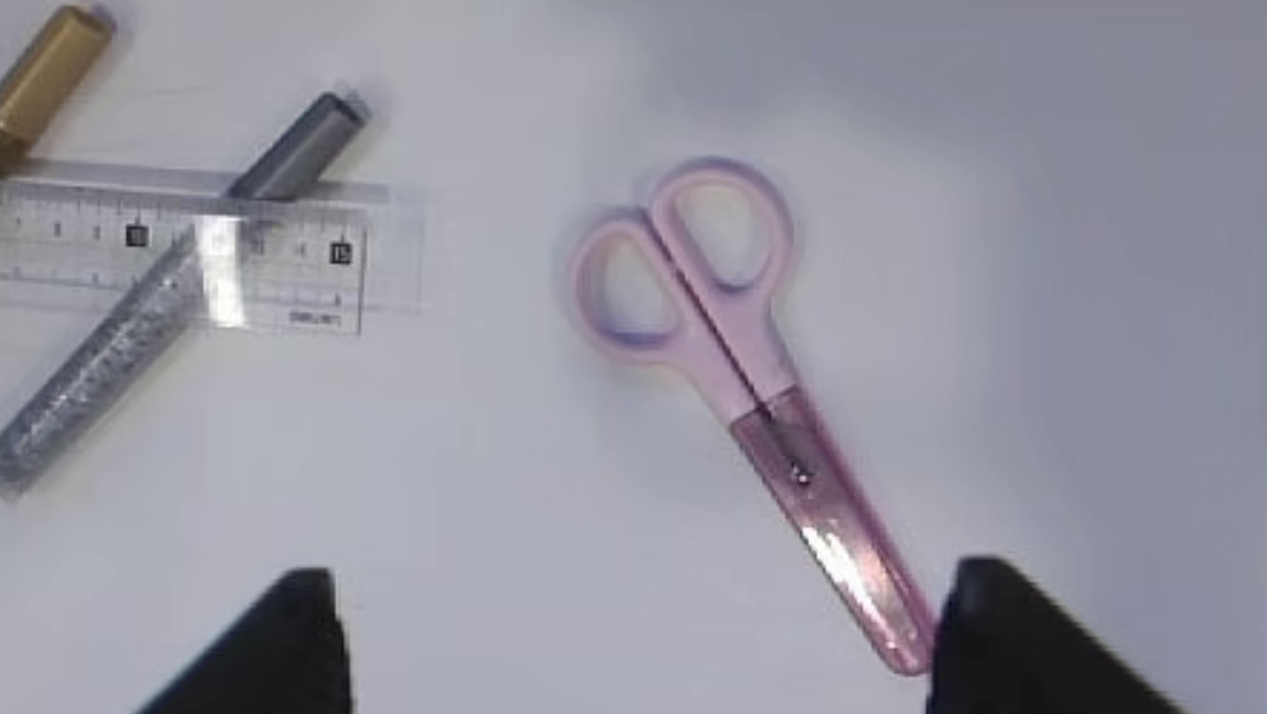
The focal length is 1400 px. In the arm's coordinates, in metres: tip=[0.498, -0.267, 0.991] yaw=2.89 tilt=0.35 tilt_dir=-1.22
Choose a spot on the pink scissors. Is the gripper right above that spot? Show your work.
Pink scissors: at (740, 362)
Spot straight below the gripper: (794, 300)
Gap right in the image ≈ -0.012 m
Gap up in the image ≈ -0.013 m
Image right, in the arm's axes = (cos(yaw), sin(yaw)) = (cos(2.89), sin(2.89)) = (-0.969, 0.249)
Image up, in the arm's axes = (-sin(yaw), cos(yaw)) = (-0.249, -0.969)
Move = gap right · image right + gap up · image up = -0.012 · (-0.969, 0.249) + (-0.013) · (-0.249, -0.969) = (0.015, 0.010) m
Goal = tip + move = (0.498, -0.267) + (0.015, 0.010) = (0.513, -0.257) m
Length of the move = √(0.015² + 0.010²) = 0.018 m
Lined up (within 0.02 m)? 0.018 < 0.02, so yes
